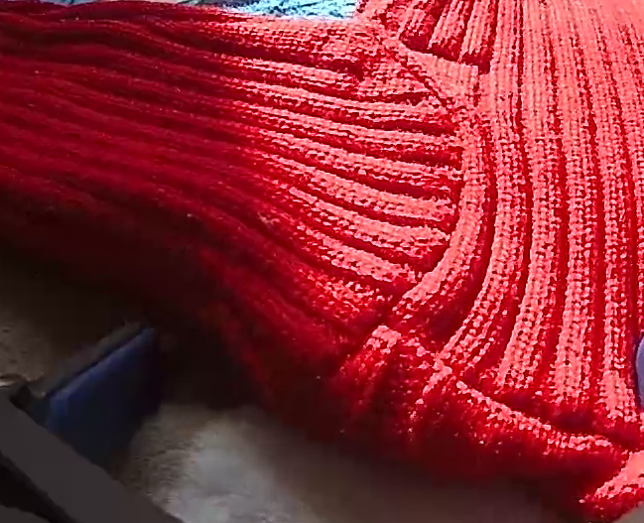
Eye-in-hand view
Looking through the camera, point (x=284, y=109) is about 7 inches away.
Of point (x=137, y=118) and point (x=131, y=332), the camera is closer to point (x=131, y=332).
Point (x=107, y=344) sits 5 inches from the camera.
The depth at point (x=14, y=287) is 6 inches.
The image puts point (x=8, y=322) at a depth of 6 inches.
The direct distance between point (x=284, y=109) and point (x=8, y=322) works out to 3 inches.
